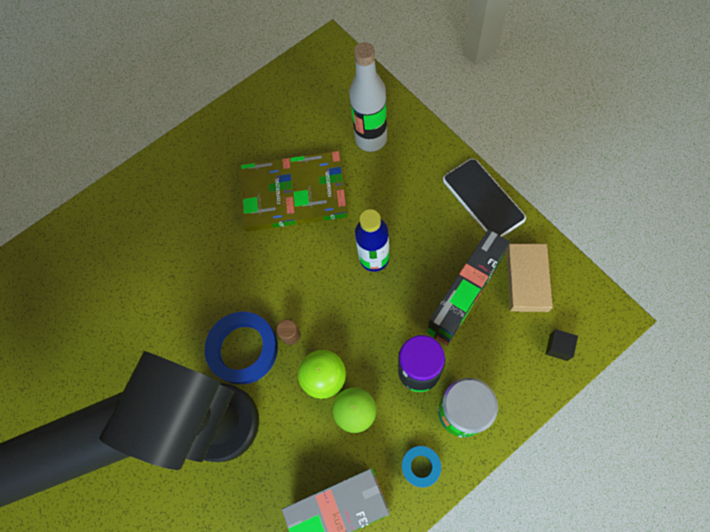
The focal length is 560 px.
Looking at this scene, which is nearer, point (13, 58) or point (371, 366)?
point (371, 366)

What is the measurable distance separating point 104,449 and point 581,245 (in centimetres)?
160.6

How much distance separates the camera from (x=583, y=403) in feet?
5.371

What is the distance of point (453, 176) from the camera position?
99.4 centimetres

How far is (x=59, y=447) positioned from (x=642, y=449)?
1543mm

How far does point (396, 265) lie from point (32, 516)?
69.0 cm

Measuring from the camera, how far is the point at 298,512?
76.1 cm

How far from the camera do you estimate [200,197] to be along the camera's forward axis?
1.026 m

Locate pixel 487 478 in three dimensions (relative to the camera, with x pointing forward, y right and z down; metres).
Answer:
(1.586, 0.378, 0.605)

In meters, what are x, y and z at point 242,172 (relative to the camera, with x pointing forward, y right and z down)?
(1.018, -0.205, -0.171)

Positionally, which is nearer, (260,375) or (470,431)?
(470,431)

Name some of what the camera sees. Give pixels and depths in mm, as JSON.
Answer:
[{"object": "box", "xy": [339, 506], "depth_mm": 760}, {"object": "block", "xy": [562, 345], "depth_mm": 851}, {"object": "phone", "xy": [484, 198], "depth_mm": 975}]

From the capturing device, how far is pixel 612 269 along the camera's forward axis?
1.771 metres

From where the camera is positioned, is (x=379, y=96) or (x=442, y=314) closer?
(x=442, y=314)

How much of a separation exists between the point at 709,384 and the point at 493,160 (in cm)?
95.8

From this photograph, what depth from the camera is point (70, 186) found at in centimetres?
202.5

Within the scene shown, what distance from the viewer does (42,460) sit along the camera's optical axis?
0.584 m

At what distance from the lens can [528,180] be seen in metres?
1.901
